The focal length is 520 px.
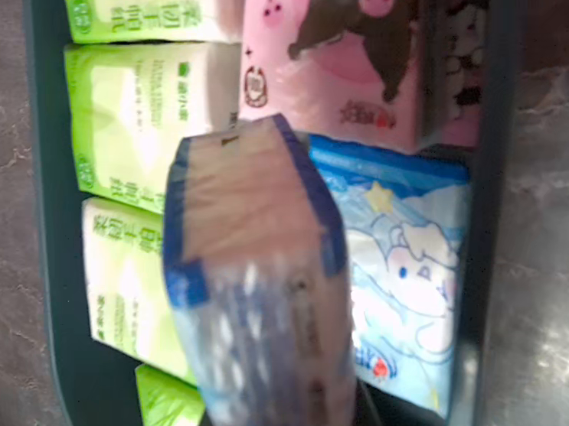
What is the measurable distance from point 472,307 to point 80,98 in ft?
0.47

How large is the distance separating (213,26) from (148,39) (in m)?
0.03

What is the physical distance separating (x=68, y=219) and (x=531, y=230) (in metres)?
0.16

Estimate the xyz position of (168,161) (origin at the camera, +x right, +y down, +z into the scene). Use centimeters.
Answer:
(-3.6, -1.6, 15.8)

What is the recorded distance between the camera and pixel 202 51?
0.14 metres

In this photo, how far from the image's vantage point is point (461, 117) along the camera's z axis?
13.2 cm

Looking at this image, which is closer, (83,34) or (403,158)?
(403,158)

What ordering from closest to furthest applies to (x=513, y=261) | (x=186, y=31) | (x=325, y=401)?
(x=325, y=401) < (x=186, y=31) < (x=513, y=261)

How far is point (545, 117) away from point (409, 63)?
6.5 centimetres

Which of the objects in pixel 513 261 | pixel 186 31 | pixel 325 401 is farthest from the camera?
pixel 513 261

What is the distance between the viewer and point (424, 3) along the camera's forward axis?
105mm

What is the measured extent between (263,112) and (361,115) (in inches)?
1.13

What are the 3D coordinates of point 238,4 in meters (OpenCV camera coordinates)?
(-0.013, -0.054, 0.135)

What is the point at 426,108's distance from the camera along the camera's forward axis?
4.64 inches

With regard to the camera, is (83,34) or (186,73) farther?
(83,34)

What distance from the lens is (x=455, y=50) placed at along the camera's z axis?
12.6 cm

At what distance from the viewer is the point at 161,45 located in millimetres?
155

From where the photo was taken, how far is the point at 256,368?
7.0cm

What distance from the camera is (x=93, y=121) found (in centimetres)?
17.8

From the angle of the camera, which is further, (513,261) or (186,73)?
(513,261)

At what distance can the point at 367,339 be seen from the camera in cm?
17.1

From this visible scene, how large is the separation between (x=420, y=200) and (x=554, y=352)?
67 millimetres

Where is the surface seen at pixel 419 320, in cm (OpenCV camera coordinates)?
(3.9, 2.7, 15.7)
